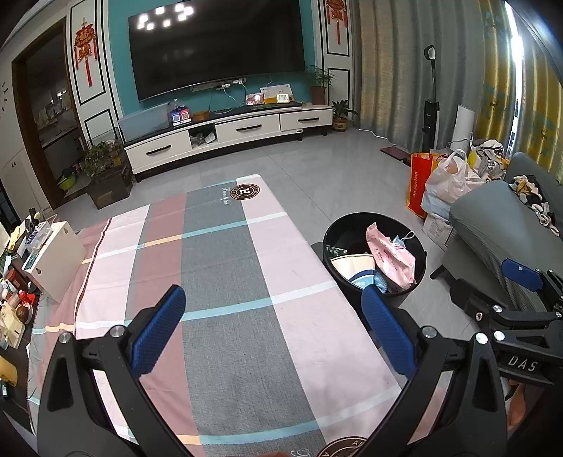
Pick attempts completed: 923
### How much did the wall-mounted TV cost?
I can't tell the TV's price from a photo.

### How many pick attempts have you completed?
I have completed 923 pick attempts.

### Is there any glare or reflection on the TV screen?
Yes, bright spots of light are reflected near the top of the dark screen.

### Along the viewing direction, how far away is the striped tablecloth @ (225, 281)? Reply in plain English.
It's roughly 372 mm from the lens.

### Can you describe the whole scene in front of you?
You are looking over a table with a striped cover in a living room, with a round black bin holding some pink and white items beside it. A large TV hangs on a teal wall above a long white cabinet with a dark top. There are potted plants near the cabinet, and bags, curtains and a grey seat on the right.

### What is the distance between the camera and the spot at (180, 89)? Reply in plain English.
I'd estimate 1610 mm.

### What distance separates the TV cabinet @ (228, 133) from the camera? Reply in plain English.
Estimated at 1799 mm.

